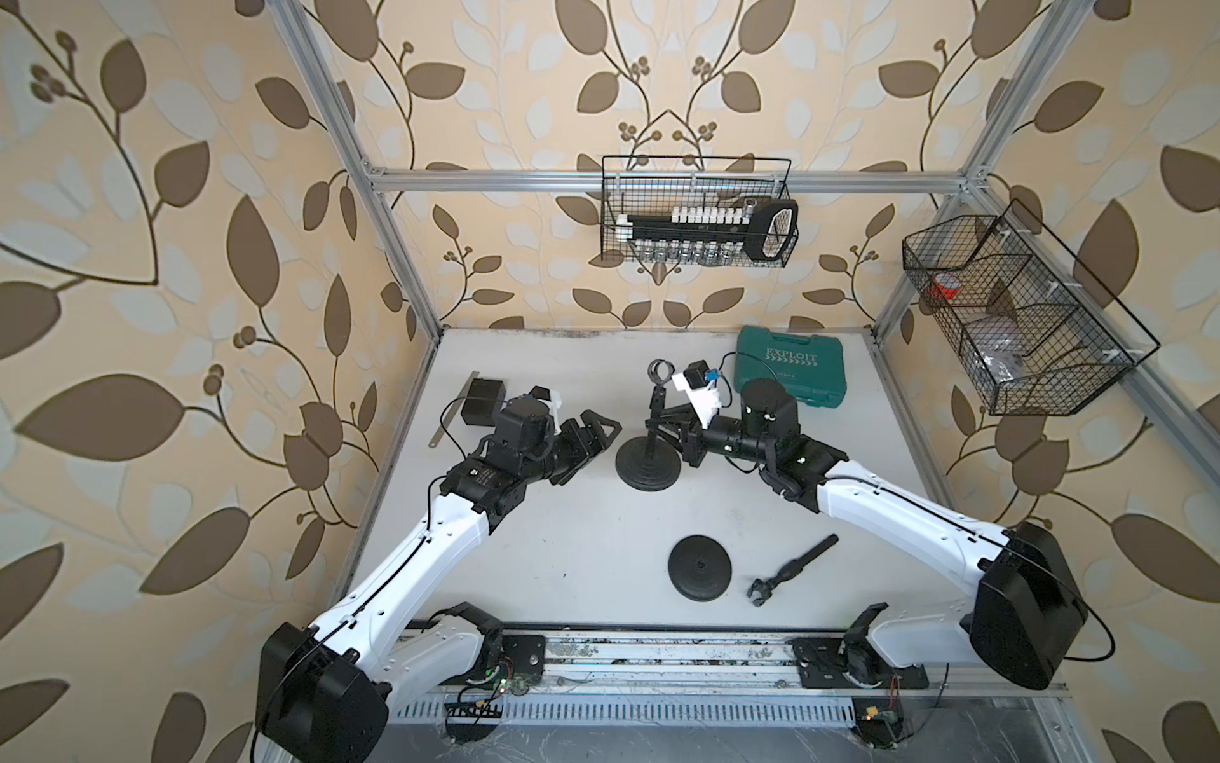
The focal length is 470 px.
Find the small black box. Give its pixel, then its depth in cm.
(483, 393), 106.1 cm
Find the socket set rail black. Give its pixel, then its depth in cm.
(686, 234), 86.0 cm
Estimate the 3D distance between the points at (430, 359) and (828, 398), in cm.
99.2
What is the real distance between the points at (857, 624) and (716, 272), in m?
0.767
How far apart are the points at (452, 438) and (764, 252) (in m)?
0.646
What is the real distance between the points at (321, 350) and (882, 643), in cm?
100.2
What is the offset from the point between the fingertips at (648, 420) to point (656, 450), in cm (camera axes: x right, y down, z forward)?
1.6, 5.4, 4.3
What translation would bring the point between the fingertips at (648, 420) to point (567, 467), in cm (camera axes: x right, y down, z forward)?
-12.0, 6.2, -6.2
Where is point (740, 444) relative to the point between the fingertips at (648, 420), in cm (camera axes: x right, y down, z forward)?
12.7, 2.6, -8.3
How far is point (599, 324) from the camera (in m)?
1.244
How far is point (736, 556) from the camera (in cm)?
86.3
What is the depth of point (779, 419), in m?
0.578
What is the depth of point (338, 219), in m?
0.891
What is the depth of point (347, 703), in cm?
37.8
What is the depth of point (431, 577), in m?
0.474
